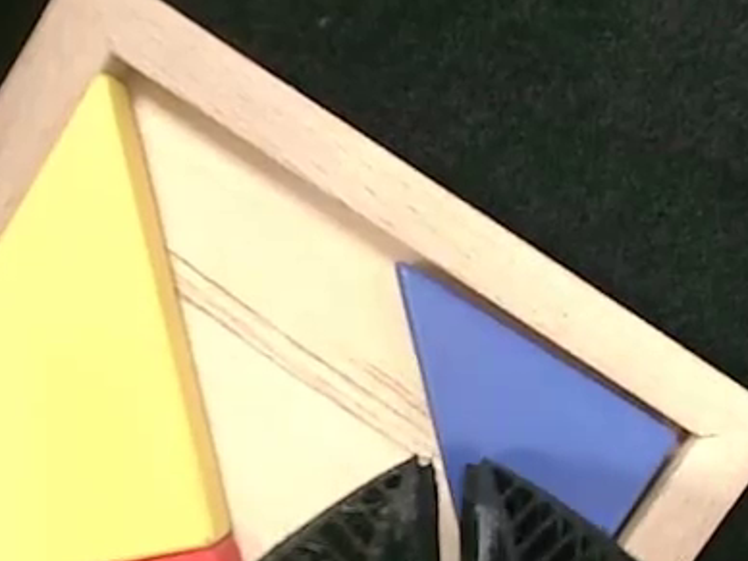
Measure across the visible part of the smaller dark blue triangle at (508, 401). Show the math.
Real size ≈ 2.6 cm
Endpoints: (451, 493), (542, 348)
Size in pixels = sqrt((542 - 451)^2 + (493 - 348)^2) = 171 px
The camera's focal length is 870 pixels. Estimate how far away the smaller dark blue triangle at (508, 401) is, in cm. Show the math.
Distance from the camera = focal length * real size / size in pixels = 870 * 2.6 / 171 = 13.2 cm
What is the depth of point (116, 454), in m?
0.133
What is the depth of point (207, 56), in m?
0.127
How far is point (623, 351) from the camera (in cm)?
13.4
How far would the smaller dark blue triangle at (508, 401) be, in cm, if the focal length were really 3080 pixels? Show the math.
Distance from the camera = focal length * real size / size in pixels = 3080 * 2.6 / 171 = 46.8 cm
